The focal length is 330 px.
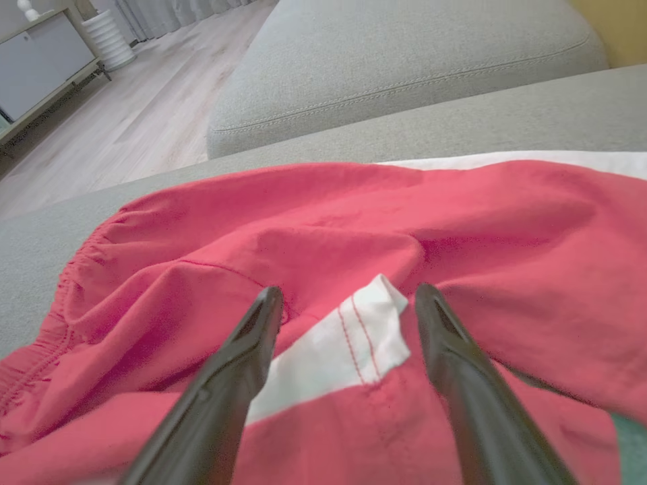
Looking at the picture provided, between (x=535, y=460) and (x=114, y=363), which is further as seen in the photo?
(x=114, y=363)

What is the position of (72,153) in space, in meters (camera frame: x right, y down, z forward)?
(-1.237, -0.438, 1.720)

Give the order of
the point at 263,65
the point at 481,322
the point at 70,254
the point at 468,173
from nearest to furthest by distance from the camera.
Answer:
the point at 481,322 < the point at 468,173 < the point at 70,254 < the point at 263,65

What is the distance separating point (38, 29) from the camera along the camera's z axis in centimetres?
208.5

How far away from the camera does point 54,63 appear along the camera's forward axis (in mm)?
2166

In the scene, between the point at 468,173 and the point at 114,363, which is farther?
the point at 468,173

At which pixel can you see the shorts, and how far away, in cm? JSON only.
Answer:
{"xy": [518, 243], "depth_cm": 13.9}

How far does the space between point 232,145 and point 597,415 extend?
18.94 inches

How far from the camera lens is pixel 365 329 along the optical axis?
0.313 feet

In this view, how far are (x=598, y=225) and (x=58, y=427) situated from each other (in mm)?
240

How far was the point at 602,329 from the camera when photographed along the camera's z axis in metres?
0.10

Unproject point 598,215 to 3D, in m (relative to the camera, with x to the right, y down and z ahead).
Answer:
(0.122, -0.012, 0.139)

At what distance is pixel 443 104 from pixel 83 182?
5.163ft

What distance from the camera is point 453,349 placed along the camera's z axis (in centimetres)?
7.8

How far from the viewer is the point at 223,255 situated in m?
0.14

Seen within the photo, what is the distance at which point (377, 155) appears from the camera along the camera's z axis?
0.790 ft

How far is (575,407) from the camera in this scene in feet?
0.31
